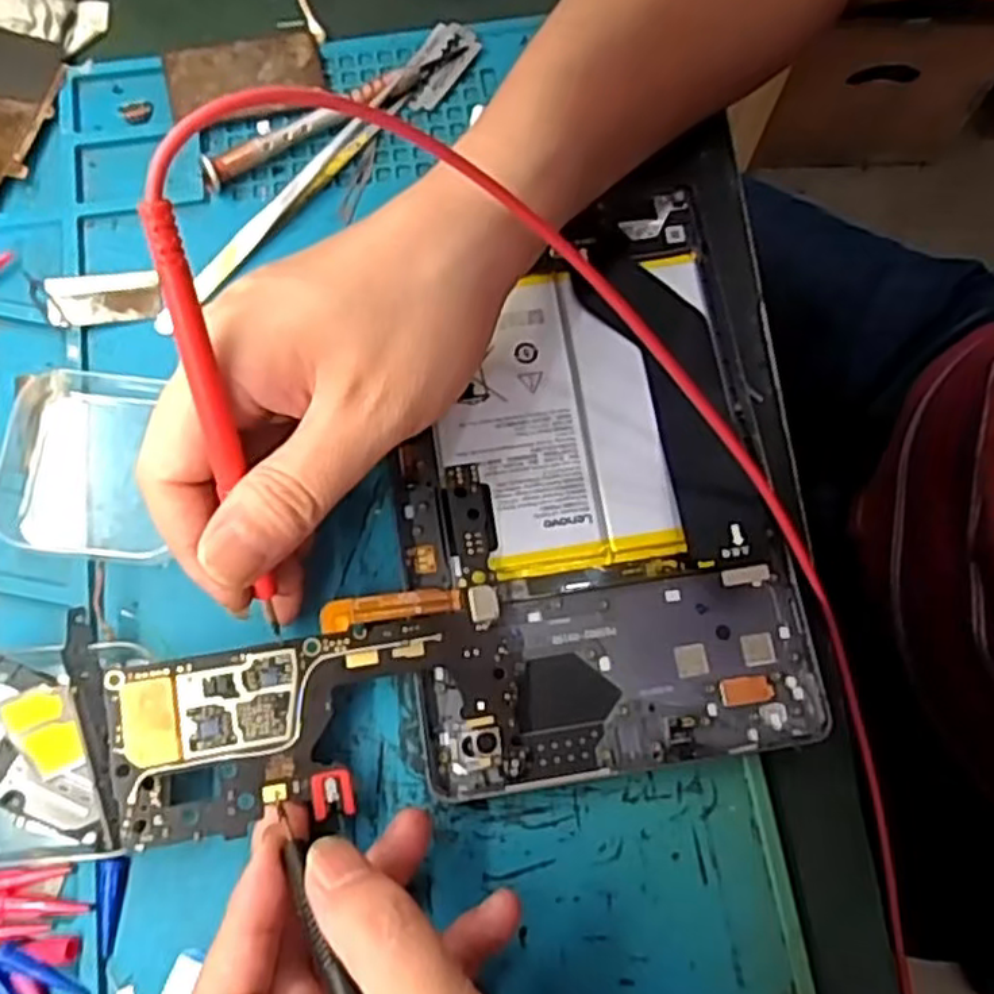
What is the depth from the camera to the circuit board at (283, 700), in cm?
27.1
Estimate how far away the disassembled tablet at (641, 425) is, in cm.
30.4
